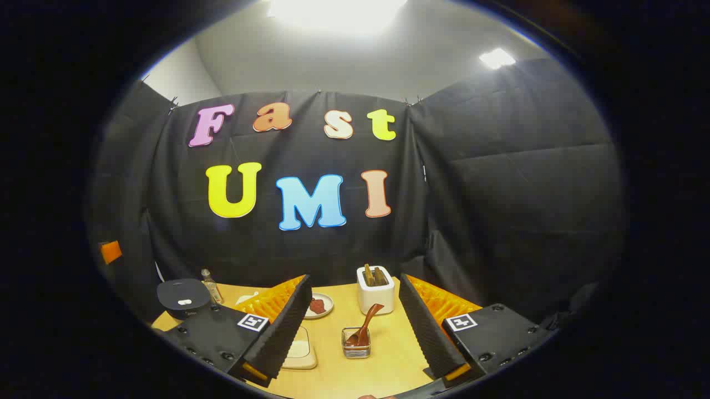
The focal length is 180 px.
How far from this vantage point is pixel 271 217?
91.9cm

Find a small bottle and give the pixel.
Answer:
[209,285]

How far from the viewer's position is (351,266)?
3.554 feet

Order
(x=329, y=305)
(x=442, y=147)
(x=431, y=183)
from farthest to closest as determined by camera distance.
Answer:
(x=431, y=183) > (x=442, y=147) > (x=329, y=305)

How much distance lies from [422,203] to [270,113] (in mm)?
1231

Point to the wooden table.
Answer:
[388,343]

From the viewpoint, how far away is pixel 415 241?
1148 millimetres

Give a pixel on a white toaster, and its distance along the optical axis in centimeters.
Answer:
(375, 291), 55.6 centimeters

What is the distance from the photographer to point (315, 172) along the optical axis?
1.00 metres

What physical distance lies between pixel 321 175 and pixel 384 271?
2.245ft

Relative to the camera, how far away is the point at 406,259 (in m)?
1.15

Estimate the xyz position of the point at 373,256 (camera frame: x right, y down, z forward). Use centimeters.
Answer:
(12.0, 40.2, 112.9)

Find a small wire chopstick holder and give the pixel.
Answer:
[356, 342]

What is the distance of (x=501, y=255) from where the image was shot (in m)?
0.64

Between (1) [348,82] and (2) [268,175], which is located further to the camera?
(1) [348,82]

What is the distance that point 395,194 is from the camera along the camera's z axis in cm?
117.2

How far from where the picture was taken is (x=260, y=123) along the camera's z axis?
0.90 metres

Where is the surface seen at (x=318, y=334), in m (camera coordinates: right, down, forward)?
(-0.129, 0.521, 0.445)

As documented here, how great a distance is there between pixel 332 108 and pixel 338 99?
0.12 m

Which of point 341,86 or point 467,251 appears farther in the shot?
point 341,86

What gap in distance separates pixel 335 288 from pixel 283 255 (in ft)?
1.21

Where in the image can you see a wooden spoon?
(366, 321)
